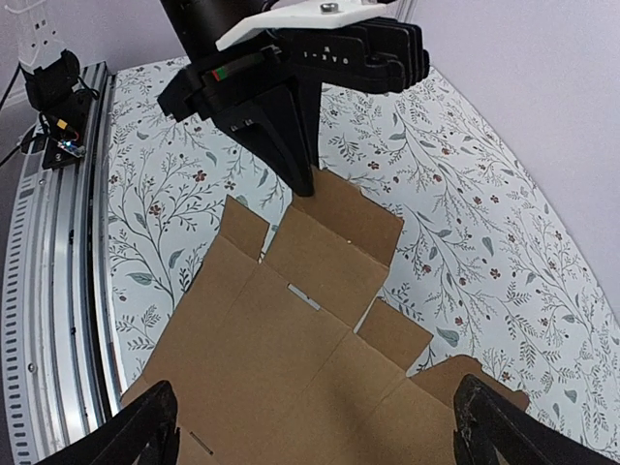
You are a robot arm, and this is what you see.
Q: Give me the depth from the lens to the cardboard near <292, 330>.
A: It's about 23.8cm away.
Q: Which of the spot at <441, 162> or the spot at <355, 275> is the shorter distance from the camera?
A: The spot at <355, 275> is in front.
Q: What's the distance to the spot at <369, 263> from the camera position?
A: It's roughly 21.4cm from the lens.
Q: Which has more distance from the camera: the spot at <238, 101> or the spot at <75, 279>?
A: That would be the spot at <75, 279>.
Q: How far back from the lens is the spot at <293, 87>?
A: Somewhere near 16.9cm.
